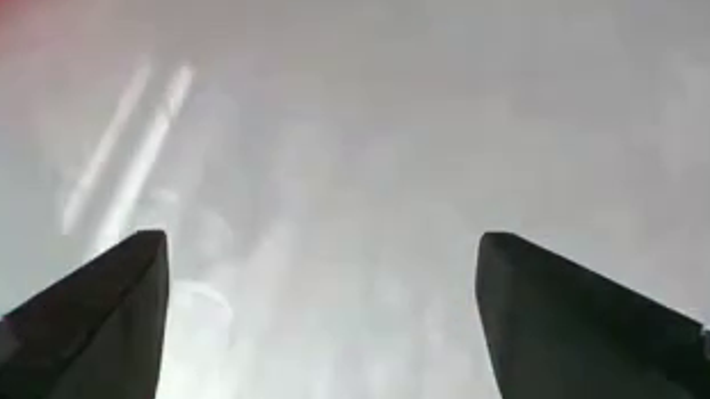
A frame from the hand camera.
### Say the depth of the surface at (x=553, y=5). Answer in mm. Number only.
431

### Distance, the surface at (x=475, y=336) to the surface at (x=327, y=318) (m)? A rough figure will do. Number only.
0.05

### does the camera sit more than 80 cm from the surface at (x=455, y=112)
nope

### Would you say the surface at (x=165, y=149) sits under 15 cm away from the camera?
nope

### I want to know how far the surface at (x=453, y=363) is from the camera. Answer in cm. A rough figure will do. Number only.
26

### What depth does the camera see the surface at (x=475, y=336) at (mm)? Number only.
273

